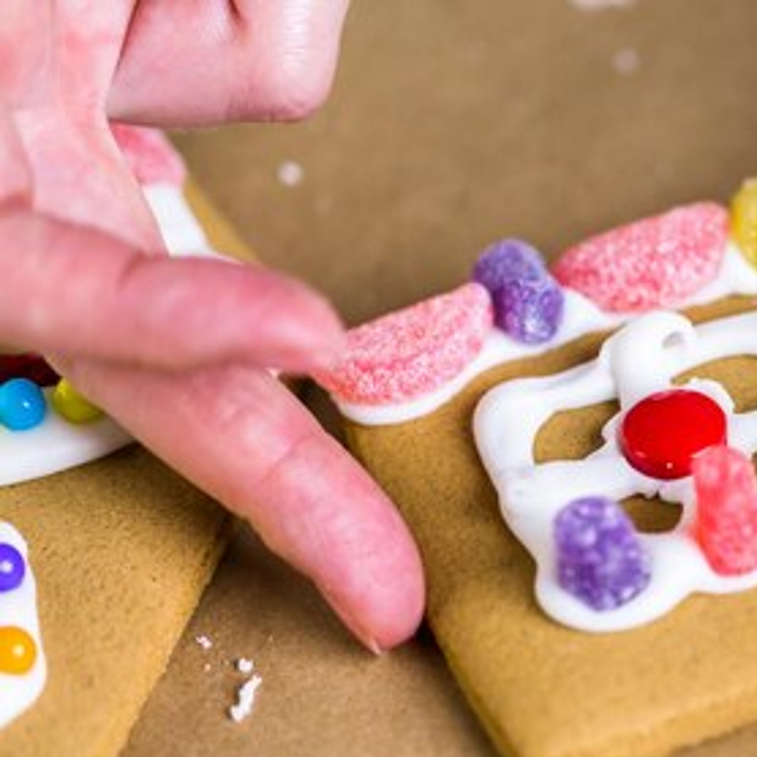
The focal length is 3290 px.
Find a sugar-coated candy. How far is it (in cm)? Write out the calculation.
Position in the image: (649, 260)
Endpoints: (562, 284), (725, 235)
Apparent span = √((725 - 562)² + (284 - 235)²) = 170 px
True span ≈ 2.6 cm
Depth = focal length · true span / apparent span = 3290 · 2.6 / 170 = 50.3 cm
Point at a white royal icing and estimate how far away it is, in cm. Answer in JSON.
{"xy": [622, 480], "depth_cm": 47.2}
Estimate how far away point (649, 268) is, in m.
0.502
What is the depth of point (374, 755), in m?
0.459
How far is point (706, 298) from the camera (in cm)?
50.6
